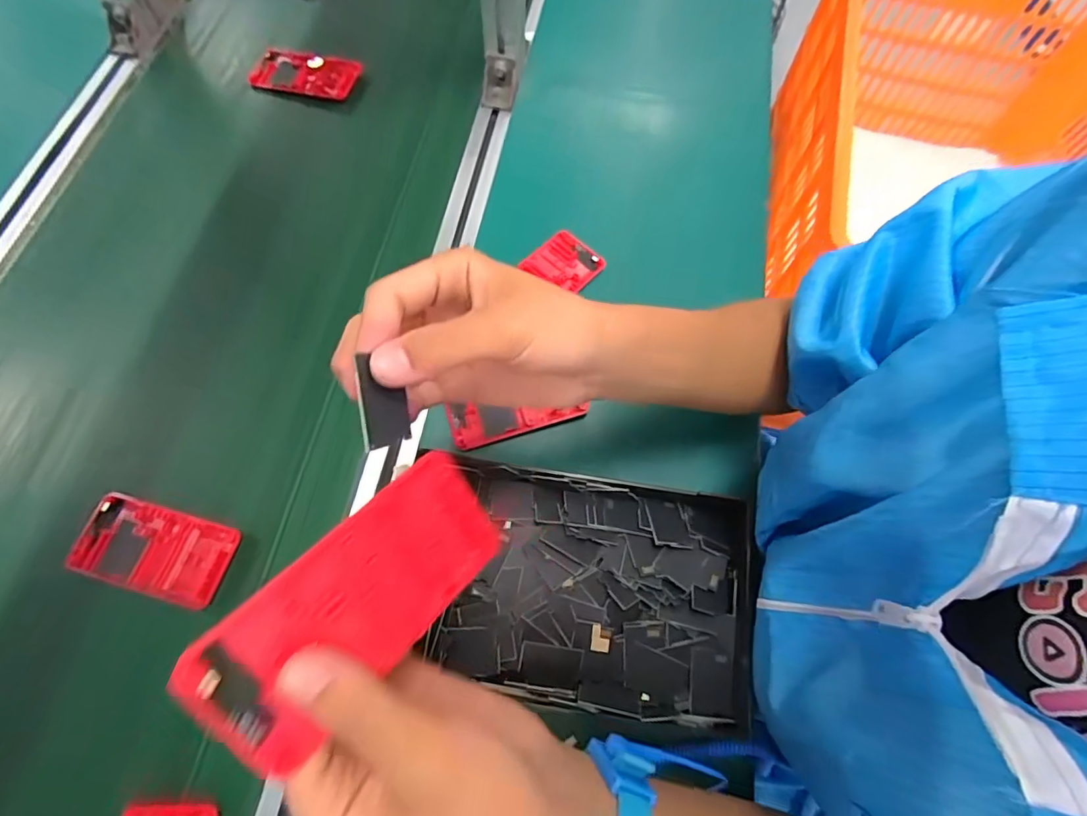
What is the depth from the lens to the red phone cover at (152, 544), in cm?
40.0
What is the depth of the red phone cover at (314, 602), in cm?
20.7
